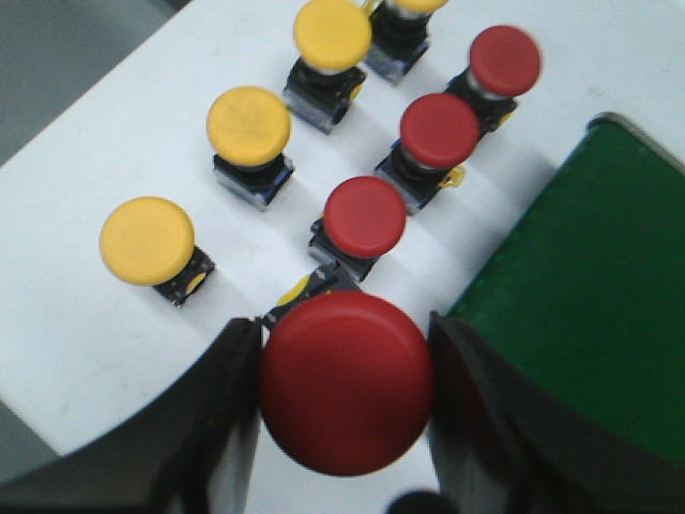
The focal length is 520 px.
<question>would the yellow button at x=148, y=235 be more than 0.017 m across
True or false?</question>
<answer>True</answer>
